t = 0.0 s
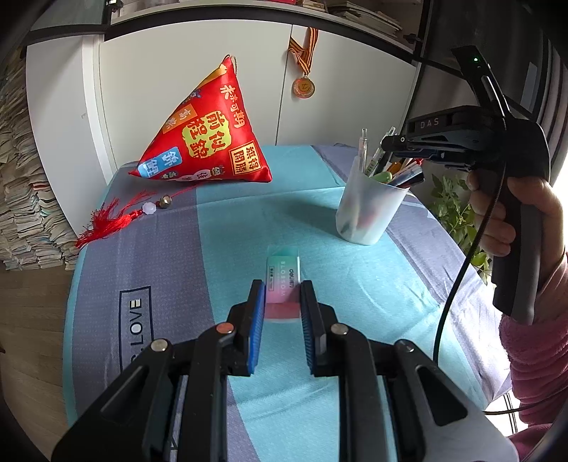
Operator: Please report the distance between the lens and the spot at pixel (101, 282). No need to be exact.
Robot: 18 centimetres, roughly.
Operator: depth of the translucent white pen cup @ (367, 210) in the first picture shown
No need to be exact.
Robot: About 24 centimetres.
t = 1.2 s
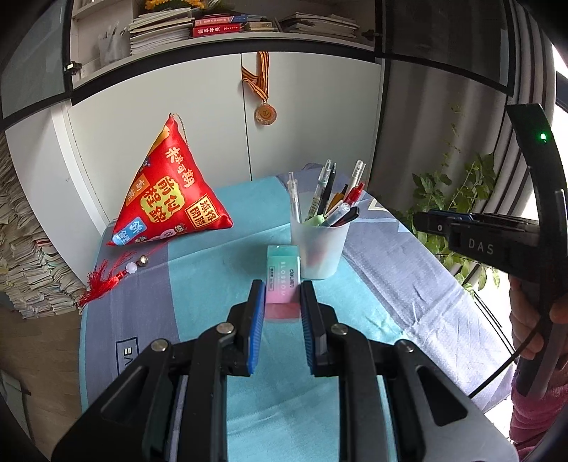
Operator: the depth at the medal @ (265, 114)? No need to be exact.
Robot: 57 centimetres, roughly.
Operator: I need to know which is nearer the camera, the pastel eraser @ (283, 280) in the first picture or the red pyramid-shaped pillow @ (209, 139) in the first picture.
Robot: That would be the pastel eraser.
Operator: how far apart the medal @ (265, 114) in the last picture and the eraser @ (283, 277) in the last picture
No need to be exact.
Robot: Around 58 centimetres.
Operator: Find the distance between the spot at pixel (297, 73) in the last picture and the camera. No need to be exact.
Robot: I'd estimate 53 centimetres.
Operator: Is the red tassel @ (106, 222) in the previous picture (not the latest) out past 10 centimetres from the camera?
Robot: yes
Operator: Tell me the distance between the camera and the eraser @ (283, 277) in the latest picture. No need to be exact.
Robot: 12 centimetres or so.
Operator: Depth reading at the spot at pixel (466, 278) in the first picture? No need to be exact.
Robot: 25 centimetres or so.
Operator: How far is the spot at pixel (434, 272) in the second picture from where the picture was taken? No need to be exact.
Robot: Roughly 28 centimetres.
